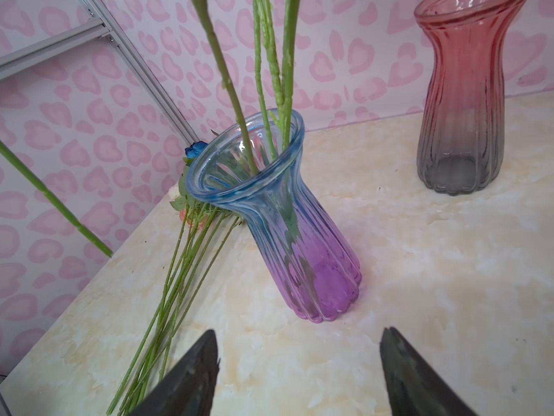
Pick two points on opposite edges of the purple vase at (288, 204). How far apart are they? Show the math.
True size ≈ 21.3 cm
Opposite edges: (225, 131), (358, 284)
Apparent size = √((358 − 225)² + (284 − 131)²) = 203 px
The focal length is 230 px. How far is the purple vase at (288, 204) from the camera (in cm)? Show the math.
Depth = focal length × true size ÷ apparent size = 230 × 21.3 ÷ 203 = 24.1 cm
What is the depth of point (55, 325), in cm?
50.6
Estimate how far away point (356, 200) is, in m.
0.404
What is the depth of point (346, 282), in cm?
26.0
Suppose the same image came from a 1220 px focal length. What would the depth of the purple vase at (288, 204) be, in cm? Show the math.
Depth = focal length × true size ÷ apparent size = 1220 × 21.3 ÷ 203 = 128.0 cm
